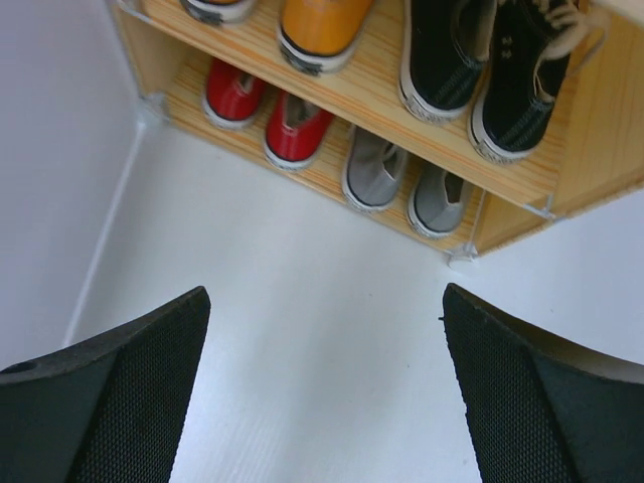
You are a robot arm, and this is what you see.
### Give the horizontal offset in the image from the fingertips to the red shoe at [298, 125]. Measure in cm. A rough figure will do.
3 cm left

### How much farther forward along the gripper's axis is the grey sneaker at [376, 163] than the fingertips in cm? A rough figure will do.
Approx. 25 cm

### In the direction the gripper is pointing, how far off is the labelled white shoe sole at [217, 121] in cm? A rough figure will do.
Approx. 30 cm

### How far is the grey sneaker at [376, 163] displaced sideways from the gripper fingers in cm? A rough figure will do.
5 cm right

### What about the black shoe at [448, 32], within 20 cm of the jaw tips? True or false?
False

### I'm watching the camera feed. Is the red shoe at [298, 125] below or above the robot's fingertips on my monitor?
Above

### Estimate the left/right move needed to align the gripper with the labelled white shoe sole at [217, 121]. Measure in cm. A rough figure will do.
12 cm left

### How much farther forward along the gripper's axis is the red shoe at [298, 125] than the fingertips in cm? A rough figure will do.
Approx. 27 cm

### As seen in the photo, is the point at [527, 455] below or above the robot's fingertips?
Below

